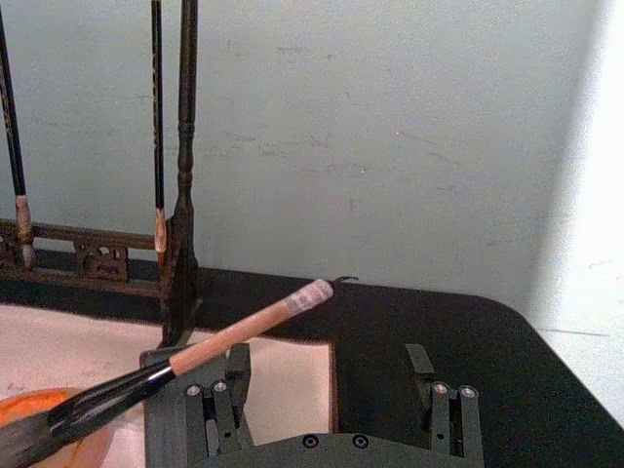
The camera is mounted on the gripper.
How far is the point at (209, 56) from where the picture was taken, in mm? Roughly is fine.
450
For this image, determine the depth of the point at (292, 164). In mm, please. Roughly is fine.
488
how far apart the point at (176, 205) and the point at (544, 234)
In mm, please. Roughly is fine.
459
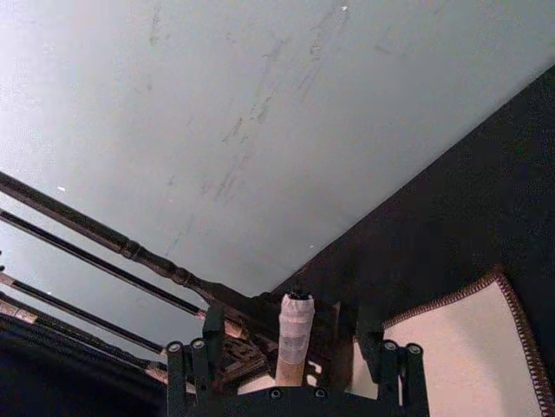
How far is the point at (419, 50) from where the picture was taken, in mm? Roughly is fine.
274
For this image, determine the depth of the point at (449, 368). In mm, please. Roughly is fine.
204
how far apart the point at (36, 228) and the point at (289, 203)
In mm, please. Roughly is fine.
264
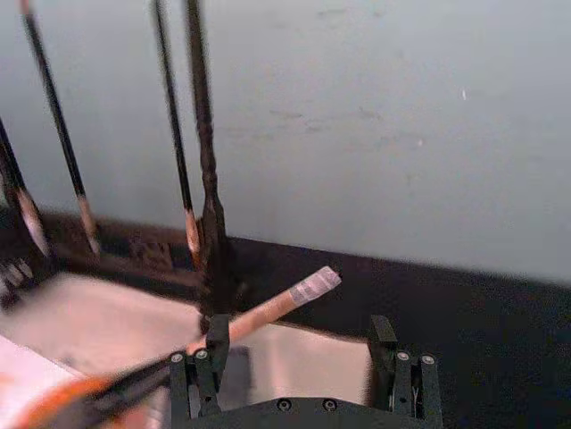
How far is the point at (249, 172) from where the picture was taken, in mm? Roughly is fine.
479
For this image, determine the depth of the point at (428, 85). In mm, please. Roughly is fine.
362
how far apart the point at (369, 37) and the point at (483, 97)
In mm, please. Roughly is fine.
130
